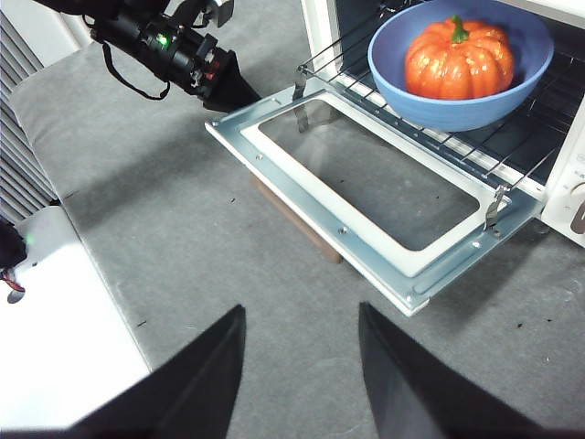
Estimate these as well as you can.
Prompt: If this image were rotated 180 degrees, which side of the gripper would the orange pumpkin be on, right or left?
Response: left

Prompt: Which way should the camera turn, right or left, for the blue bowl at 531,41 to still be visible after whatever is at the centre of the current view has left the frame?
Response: right

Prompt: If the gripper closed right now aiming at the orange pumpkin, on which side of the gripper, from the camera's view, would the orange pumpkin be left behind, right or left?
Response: right

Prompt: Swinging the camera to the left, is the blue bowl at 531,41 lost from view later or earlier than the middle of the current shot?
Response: earlier

